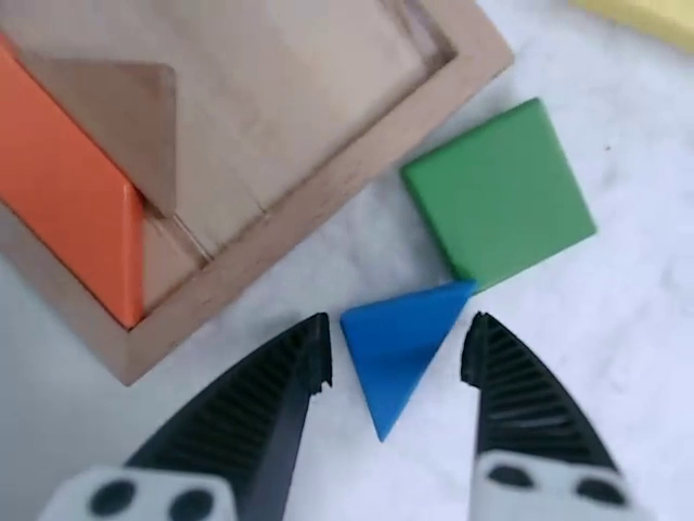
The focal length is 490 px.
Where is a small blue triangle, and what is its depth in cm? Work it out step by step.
Pixel: (399, 351)
Endpoints: (345, 312), (430, 363)
Apparent size = √((430 − 345)² + (363 − 312)²) = 99 px
Physical size ≈ 2.5 cm
Depth = focal length × physical size / apparent size = 490 × 2.5 / 99 = 12.4 cm
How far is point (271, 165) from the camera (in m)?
0.128
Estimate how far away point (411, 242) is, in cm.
13.0
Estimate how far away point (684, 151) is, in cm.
12.9
